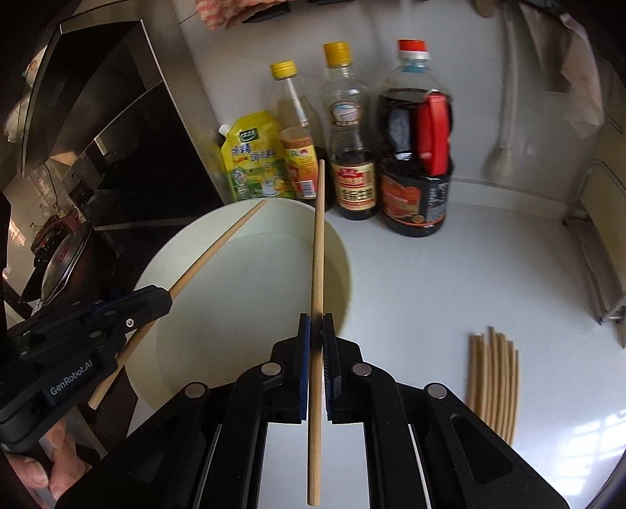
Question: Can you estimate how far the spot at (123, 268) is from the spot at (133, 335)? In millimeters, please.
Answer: About 346 mm.

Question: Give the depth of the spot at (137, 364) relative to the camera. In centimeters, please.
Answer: About 20.7 cm.

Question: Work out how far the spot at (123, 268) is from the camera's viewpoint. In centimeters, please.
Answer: About 35.6 cm.

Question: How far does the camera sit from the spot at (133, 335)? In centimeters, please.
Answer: About 11.9 cm.

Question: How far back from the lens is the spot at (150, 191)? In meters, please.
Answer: About 0.427 m.

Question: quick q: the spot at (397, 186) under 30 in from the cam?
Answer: Yes.

